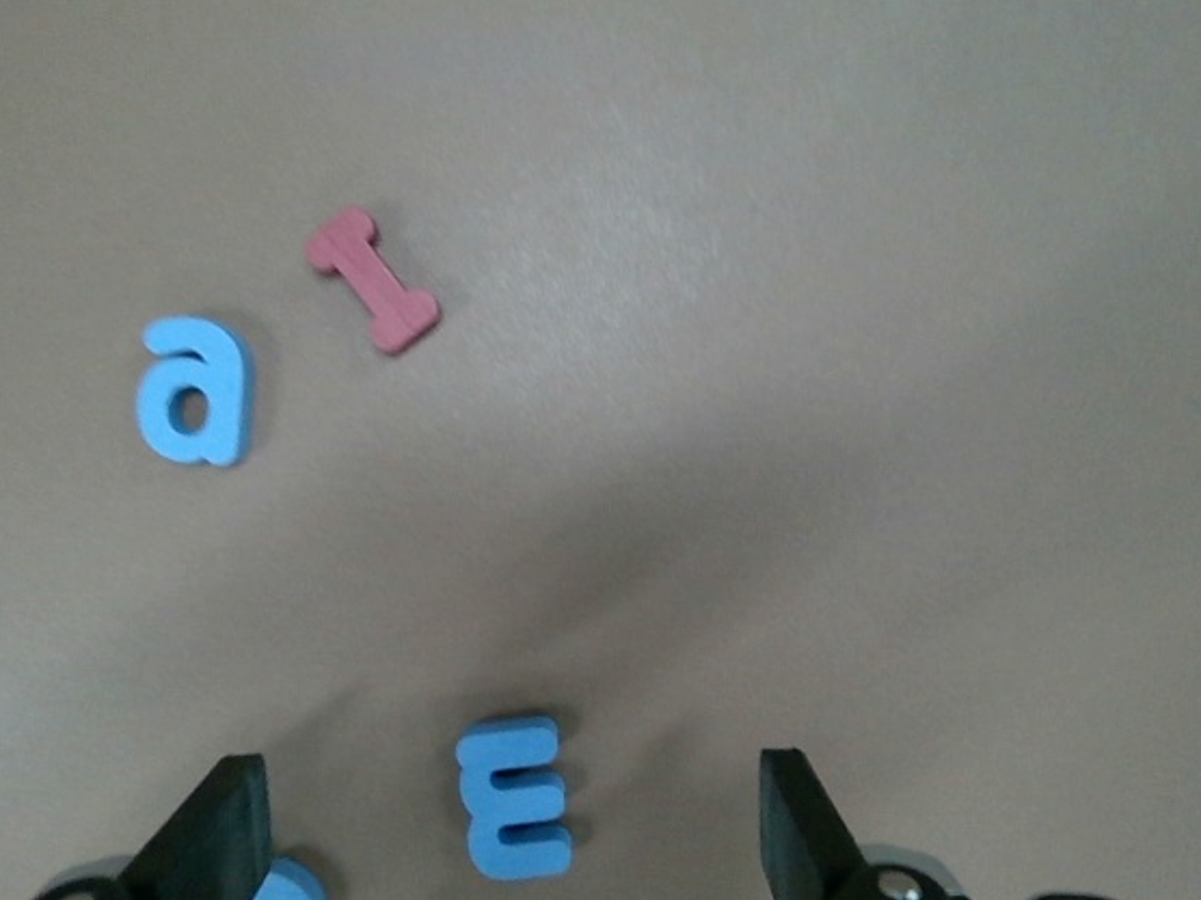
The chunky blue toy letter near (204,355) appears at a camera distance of 18.8 cm.
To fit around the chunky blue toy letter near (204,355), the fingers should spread 2.5 cm.
